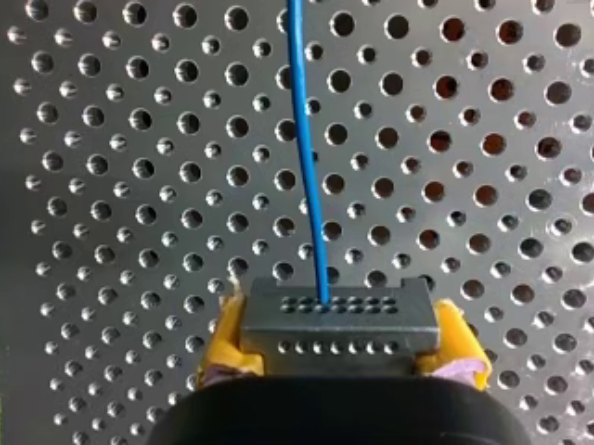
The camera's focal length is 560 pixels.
quick q: the connector at (340,325) under 5 centimetres from the cam?

No

I'm trying to figure out if point (60,136) or point (292,397) is closer to the camera. Which?

Should be point (292,397).

Please report the distance between the lens and point (338,52).

About 21.2 centimetres.

What's farther from the viewpoint: point (201,125) or point (106,299)?

Point (106,299) lies farther out.

depth from camera for point (546,47)

Maybe 19.8 centimetres.

How long would a straight line from the connector at (340,325) to point (290,127) be?

I get 13.1 centimetres.

